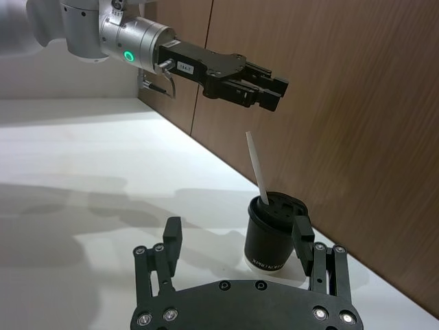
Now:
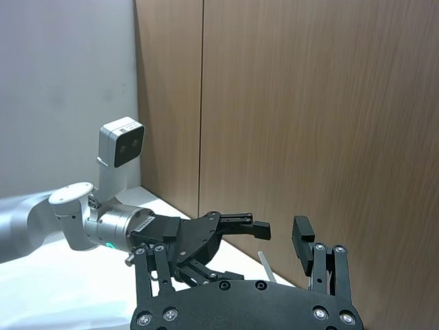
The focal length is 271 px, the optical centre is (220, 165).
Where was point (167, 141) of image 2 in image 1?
hidden
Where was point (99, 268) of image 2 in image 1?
[84, 153]
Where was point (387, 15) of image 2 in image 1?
out of view
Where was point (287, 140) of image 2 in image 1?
[297, 43]
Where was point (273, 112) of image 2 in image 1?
[288, 10]
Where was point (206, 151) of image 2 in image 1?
hidden
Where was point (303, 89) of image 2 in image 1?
out of view
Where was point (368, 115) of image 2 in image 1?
[392, 11]
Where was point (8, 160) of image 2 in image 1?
out of view
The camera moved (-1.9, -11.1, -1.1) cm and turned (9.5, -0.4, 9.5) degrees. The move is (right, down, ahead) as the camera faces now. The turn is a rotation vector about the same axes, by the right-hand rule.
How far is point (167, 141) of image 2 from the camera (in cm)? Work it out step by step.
Same point in image 1: hidden, so can't triangulate
Estimated depth: about 87.2 cm
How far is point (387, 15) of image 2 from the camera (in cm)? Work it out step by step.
Same point in image 1: out of view, so can't triangulate
Estimated depth: about 37.4 cm
